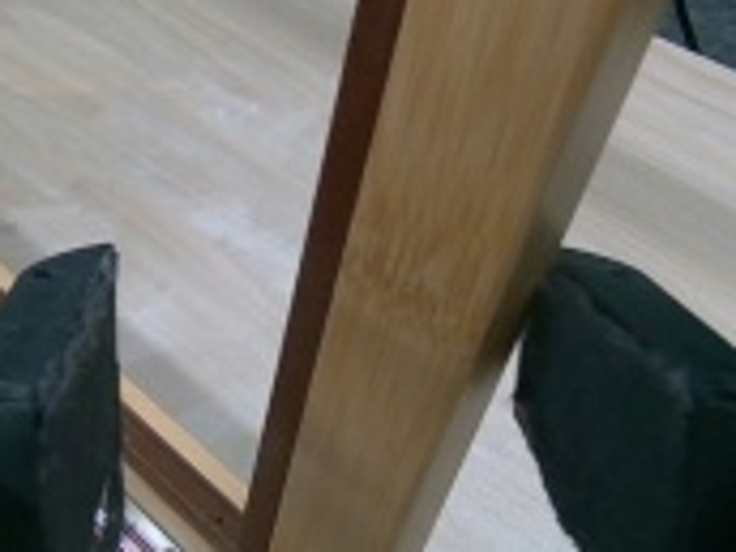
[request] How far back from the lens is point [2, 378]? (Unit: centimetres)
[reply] 7.1 centimetres
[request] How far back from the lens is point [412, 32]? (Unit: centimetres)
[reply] 8.0 centimetres
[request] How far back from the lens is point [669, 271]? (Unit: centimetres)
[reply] 29.7 centimetres
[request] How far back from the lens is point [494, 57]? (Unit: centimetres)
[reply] 6.9 centimetres
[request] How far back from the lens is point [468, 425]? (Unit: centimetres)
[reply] 9.9 centimetres
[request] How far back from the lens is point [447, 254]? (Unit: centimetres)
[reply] 8.4 centimetres
